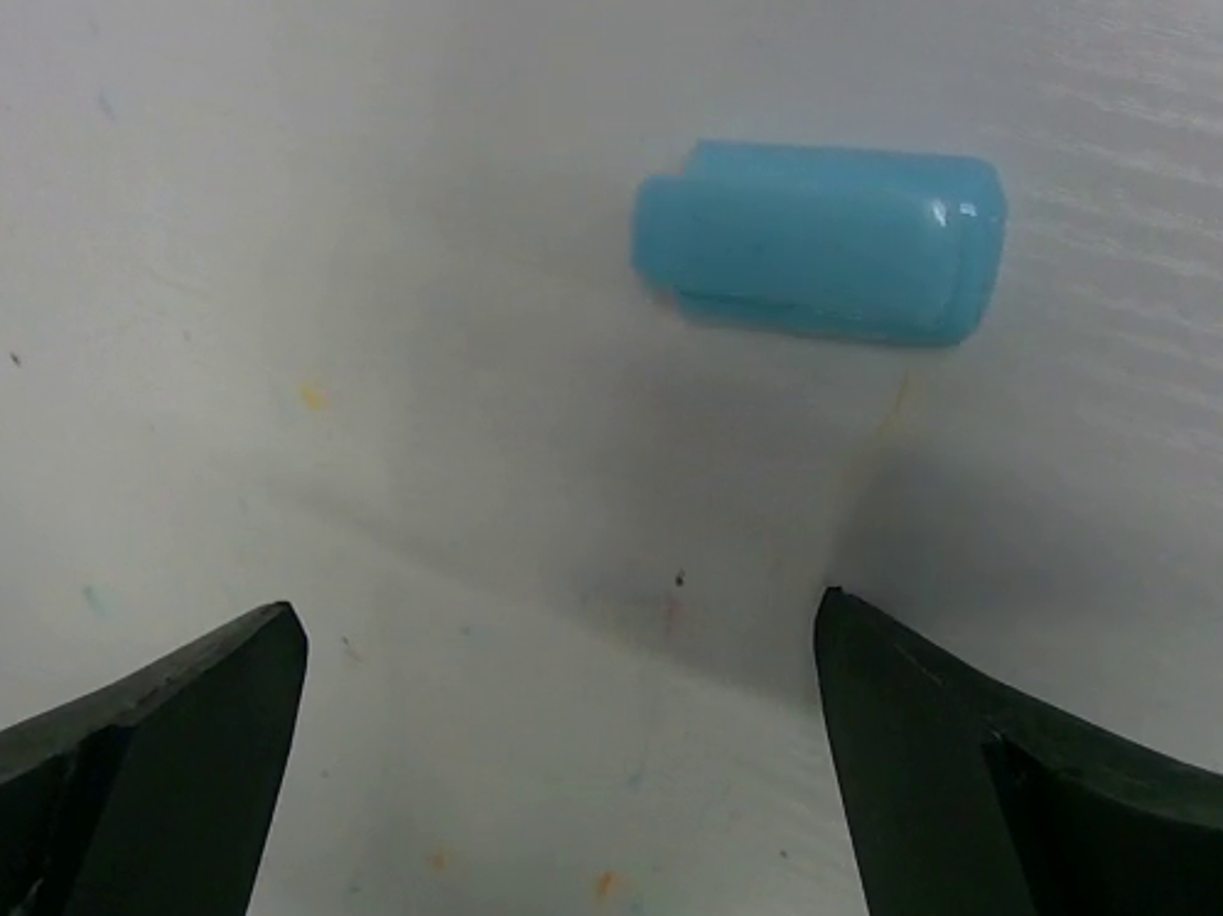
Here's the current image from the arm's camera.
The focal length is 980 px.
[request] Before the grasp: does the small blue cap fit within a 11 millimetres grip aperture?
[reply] No
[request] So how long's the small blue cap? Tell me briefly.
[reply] Around 47 millimetres, longest side.
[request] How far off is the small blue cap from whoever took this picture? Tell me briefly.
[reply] The depth is 122 millimetres.
